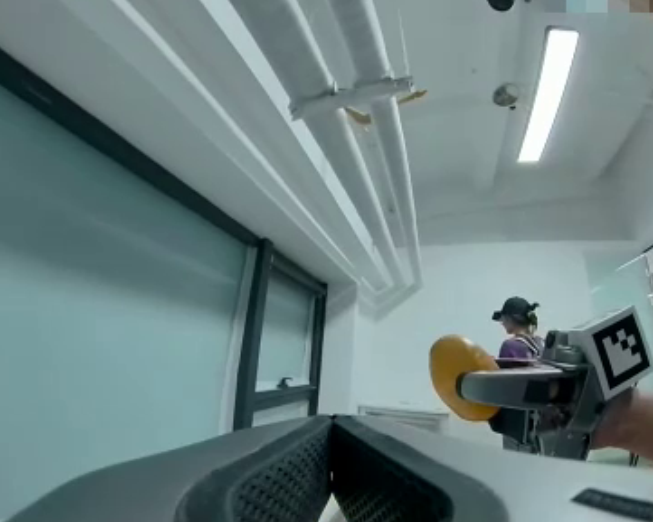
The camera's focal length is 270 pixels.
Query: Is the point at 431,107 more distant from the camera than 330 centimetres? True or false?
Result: false
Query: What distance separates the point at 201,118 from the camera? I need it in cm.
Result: Close to 79 centimetres.
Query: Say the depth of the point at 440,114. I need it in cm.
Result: 239 centimetres or so.
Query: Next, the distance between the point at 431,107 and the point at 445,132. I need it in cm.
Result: Approximately 38 centimetres.
